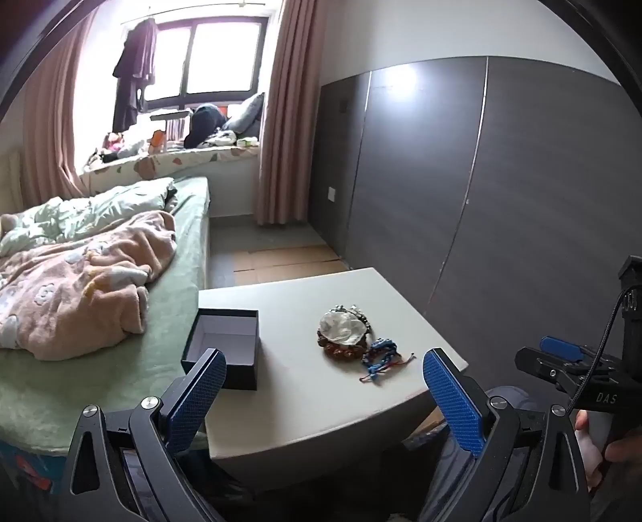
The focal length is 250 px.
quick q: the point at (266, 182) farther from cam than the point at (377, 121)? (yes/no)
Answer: Yes.
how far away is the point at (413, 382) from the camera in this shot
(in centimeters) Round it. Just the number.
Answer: 35
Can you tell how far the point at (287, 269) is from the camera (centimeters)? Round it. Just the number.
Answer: 144
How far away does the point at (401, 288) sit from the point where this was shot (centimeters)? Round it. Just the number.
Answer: 107
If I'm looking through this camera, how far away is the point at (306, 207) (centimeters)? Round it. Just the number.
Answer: 199
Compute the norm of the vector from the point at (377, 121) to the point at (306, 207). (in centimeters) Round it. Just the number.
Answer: 106
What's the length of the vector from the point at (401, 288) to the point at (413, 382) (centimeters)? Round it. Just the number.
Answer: 76
